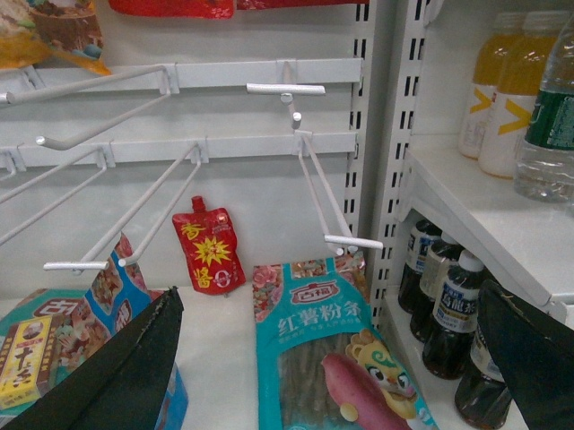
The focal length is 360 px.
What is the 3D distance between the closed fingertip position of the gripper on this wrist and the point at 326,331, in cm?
41.3

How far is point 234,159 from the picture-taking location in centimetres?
54.4

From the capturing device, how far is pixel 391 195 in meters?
0.610

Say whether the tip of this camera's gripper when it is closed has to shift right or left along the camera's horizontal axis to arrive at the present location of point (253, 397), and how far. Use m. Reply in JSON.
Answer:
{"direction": "left", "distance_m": 0.063}

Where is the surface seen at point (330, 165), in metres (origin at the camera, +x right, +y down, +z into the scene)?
(0.055, -0.096, 0.573)

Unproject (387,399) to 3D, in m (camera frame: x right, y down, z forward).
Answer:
(0.106, 0.201, 0.413)

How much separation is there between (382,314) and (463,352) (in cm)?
21.6

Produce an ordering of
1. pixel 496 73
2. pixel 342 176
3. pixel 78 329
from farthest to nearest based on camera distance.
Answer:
pixel 342 176 → pixel 496 73 → pixel 78 329

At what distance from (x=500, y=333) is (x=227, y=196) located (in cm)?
51.8

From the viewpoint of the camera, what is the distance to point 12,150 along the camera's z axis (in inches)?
19.15

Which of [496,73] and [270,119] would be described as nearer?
[496,73]

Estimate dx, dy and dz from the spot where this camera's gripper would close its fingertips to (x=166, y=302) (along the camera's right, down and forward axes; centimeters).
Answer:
(-4.1, -0.3, -1.0)

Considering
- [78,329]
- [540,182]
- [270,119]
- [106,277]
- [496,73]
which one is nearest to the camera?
[78,329]

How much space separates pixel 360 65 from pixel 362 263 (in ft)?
1.093

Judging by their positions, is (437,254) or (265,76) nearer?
(265,76)

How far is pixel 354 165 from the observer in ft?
1.919

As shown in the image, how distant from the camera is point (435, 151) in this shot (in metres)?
0.553

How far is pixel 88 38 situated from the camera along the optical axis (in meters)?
0.401

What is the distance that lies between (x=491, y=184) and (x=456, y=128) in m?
0.150

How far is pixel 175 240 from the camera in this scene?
2.002ft

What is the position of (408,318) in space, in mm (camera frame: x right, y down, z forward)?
(204, 169, 653)

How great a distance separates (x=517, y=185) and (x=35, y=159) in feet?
2.047

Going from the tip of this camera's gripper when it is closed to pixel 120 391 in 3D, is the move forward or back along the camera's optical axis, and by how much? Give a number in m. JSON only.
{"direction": "back", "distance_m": 0.031}

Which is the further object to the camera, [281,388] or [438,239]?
[438,239]

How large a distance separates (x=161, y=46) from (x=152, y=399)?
1.560 feet

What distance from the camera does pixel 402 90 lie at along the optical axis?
52.4 cm

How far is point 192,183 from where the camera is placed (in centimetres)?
55.7
